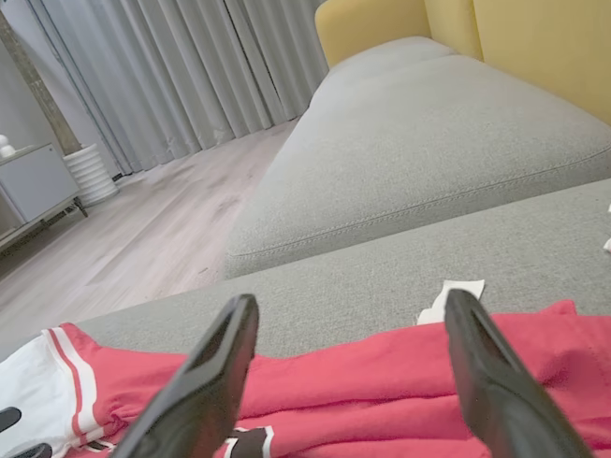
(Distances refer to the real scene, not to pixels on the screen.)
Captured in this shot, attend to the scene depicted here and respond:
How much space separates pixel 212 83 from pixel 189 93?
0.670ft

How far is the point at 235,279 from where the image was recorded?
45.2cm

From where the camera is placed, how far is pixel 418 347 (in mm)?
211

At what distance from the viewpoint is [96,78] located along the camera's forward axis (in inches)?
146.85

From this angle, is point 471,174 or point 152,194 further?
point 152,194

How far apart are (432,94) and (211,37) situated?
2.98 m

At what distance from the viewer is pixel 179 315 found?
15.89 inches

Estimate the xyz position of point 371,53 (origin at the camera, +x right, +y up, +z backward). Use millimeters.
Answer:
(325, 843, -2298)

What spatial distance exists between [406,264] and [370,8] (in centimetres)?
254.1

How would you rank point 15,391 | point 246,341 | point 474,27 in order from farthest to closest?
point 474,27 > point 15,391 > point 246,341

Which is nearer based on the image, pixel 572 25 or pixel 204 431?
pixel 204 431

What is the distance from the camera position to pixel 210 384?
0.266 ft

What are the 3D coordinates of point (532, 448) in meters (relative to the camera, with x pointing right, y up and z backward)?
(0.033, -0.032, -0.062)

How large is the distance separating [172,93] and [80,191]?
112.4 centimetres

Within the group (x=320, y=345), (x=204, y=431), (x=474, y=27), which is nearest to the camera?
(x=204, y=431)

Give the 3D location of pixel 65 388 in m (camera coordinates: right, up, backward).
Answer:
(-0.164, -0.110, -0.321)

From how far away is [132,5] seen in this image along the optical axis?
3.51 metres

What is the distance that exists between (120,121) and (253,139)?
1145 mm

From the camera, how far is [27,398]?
0.32 m

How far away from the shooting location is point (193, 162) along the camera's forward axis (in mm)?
3451

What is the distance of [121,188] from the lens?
138.18 inches

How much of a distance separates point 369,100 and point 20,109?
2.98 m

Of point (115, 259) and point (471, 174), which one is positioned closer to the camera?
point (471, 174)
